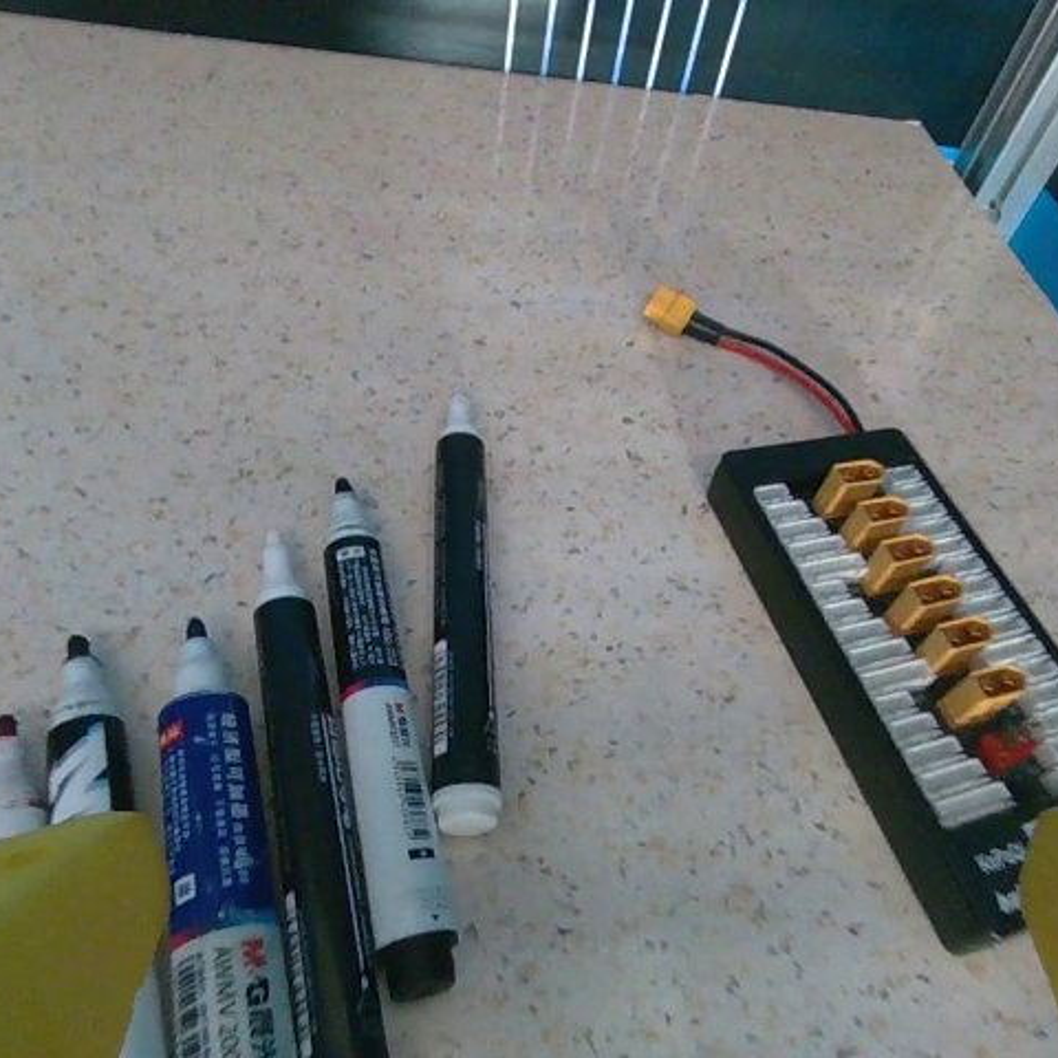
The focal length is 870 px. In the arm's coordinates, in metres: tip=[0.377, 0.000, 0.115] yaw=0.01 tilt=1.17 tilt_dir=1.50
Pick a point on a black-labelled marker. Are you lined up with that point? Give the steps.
Black-labelled marker: at (411, 891)
Spot straight below the gripper: (496, 1043)
Offset right in the picture ≈ -0.020 m
Offset up in the picture ≈ 0.023 m
Picture right, in the arm's axes = (cos(yaw), sin(yaw)) = (cos(0.01), sin(0.01)) = (1.000, 0.010)
Picture up, in the arm's axes = (-sin(yaw), cos(yaw)) = (-0.010, 1.000)
Move = offset right × picture right + offset up × picture up = -0.020 × (1.000, 0.010) + 0.023 × (-0.010, 1.000) = (-0.020, 0.023) m
Target = tip + move = (0.377, 0.000) + (-0.020, 0.023) = (0.357, 0.023) m
Distance to move = √((-0.020)² + 0.023²) = 0.030 m
Lined up (within 0.02 m)? 0.030 ≥ 0.02, so no
